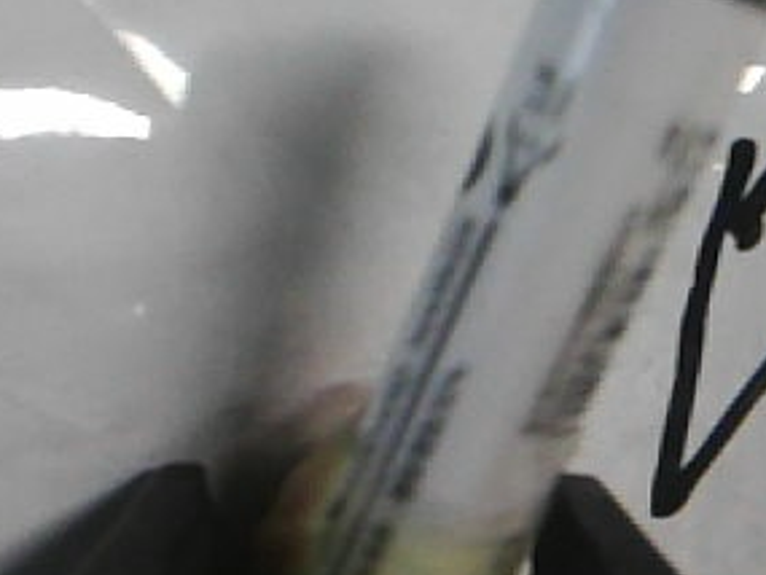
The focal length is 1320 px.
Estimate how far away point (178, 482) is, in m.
0.112
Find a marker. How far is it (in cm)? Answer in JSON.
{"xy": [396, 538], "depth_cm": 10.0}
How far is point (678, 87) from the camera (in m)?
0.088
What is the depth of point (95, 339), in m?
0.112
